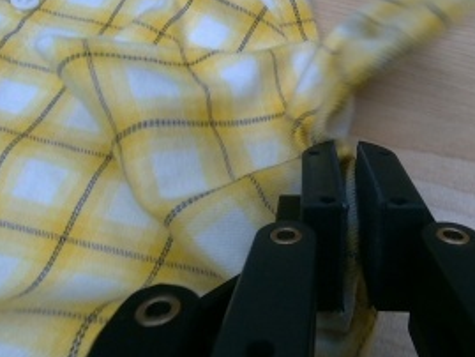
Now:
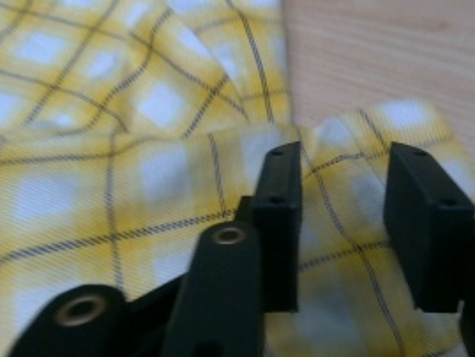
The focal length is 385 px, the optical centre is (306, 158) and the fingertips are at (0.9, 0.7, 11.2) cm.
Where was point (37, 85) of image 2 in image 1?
[92, 24]
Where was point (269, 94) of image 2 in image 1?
[301, 22]
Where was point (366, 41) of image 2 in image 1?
out of view
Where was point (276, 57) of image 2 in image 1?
out of view
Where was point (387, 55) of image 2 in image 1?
out of view
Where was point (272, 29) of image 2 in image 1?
out of view
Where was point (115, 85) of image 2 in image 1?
[169, 15]
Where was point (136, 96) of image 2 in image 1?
[187, 27]
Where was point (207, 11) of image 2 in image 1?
out of view
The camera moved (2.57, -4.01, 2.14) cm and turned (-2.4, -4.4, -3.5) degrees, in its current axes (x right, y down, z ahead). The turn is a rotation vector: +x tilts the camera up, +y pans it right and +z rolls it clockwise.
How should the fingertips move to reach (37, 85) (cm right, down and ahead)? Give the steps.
Same point in image 1: (92, 24)
Lens distortion: small
Corrected for the turn = (92, 24) rotated by (2.4, 4.4, 3.5) degrees = (135, -1)
Disparity in x = 135 - 37 = 98 px
Pixels from centre = 135 - 306 = -171 px
Depth = (focal length · move right - pixels from centre · move ahead) / disparity = (385 · 2.57 - (-171) · 2.14) / 98 = (989.45 - (-365.94)) / 98 = 1355.39 / 98 = 13.8 cm
Right of the camera = (x - centre x) · depth / focal length = (37 - 306) · 13.8 / 385 = -9.6 cm
Down from the camera = (y - centre y) · depth / focal length = (85 - 158) · 13.8 / 385 = -2.6 cm
Offset = (right, down, depth) - fingertips = (-9.6, -2.6, 13.8) - (0.9, 0.7, 11.2) = (-10.5, -3.3, 2.6) cm
Would closing now pinch that exact spot? no
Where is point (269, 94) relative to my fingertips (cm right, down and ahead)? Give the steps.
Same point in image 1: (301, 22)
Lens distortion: small
Corrected for the turn = (301, 22) rotated by (2.4, 4.4, 3.5) degrees = (340, 4)
Disparity in y = 4 - 94 = -90 px
Pixels from centre = 4 - 158 = -154 px
Depth = (focal length · move down - pixels from centre · move ahead) / disparity = (385 · (-4.01) - (-154) · 2.14) / (-90) = (-1543.85 - (-329.56)) / (-90) = -1214.29 / (-90) = 13.5 cm
Right of the camera = (x - centre x) · depth / focal length = (269 - 306) · 13.5 / 385 = -1.3 cm
Down from the camera = (y - centre y) · depth / focal length = (94 - 158) · 13.5 / 385 = -2.2 cm
Offset = (right, down, depth) - fingertips = (-1.3, -2.2, 13.5) - (0.9, 0.7, 11.2) = (-2.2, -2.9, 2.3) cm
Would closing now pinch that exact spot? no
